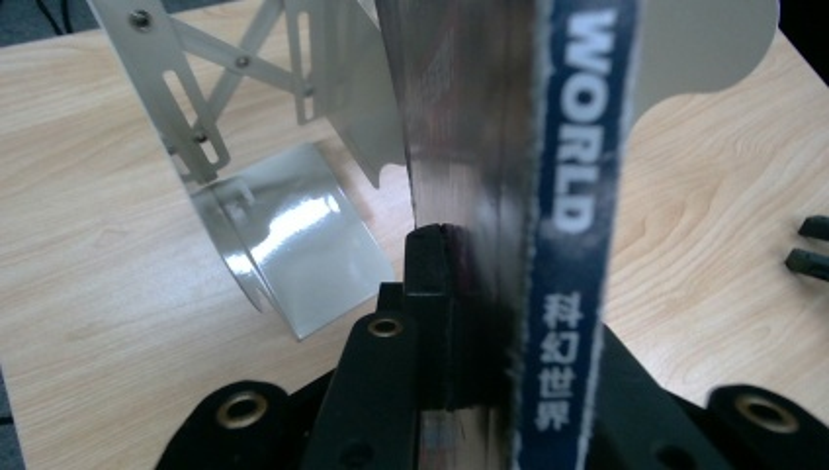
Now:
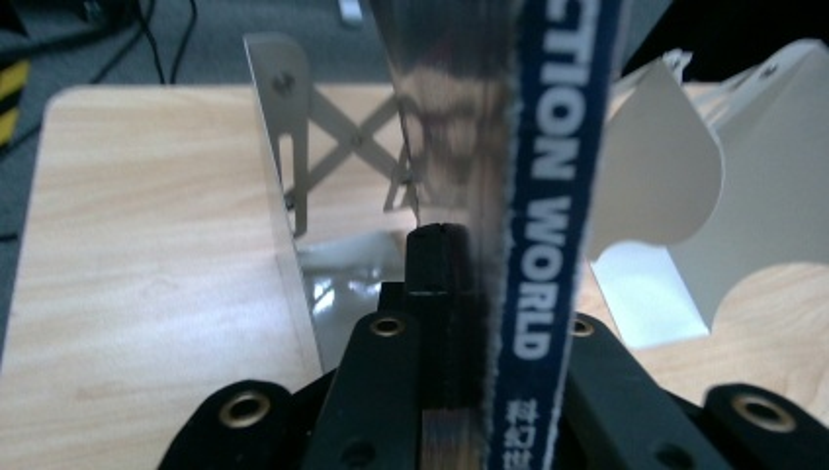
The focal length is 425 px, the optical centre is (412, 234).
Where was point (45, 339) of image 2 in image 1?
[21, 301]
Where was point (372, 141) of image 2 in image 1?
[259, 59]
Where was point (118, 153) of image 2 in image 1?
[24, 120]
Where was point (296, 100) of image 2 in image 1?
[162, 34]
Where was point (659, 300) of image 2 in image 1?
hidden
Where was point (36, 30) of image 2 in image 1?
out of view
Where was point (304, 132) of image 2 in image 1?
[185, 64]
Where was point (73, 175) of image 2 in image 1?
out of view
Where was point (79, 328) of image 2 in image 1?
[48, 285]
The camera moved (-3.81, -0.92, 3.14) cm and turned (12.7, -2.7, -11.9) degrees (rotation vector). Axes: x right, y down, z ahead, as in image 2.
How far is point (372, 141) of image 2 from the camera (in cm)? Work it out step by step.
Same point in image 1: (259, 59)
Lens distortion: small
Without the rotation = (259, 59) rotated by (-12.7, 2.7, 11.9) degrees = (317, 140)
Shift in x = 317 - 372 = -55 px
Pixels from centre = 317 - 412 = -95 px
Depth = (focal length · move right - pixels from centre · move ahead) / shift = (425 · (-3.81) - (-95) · 3.14) / (-55) = (-1619.25 - (-298.3)) / (-55) = -1320.95 / (-55) = 24.0 cm
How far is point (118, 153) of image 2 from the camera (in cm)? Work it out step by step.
Same point in image 1: (24, 120)
Lens distortion: small
Without the rotation = (24, 120) rotated by (-12.7, 2.7, 11.9) degrees = (97, 151)
Shift in x = 97 - 118 = -21 px
Pixels from centre = 97 - 412 = -315 px
Depth = (focal length · move right - pixels from centre · move ahead) / shift = (425 · (-3.81) - (-315) · 3.14) / (-21) = (-1619.25 - (-989.1)) / (-21) = -630.15 / (-21) = 30.0 cm
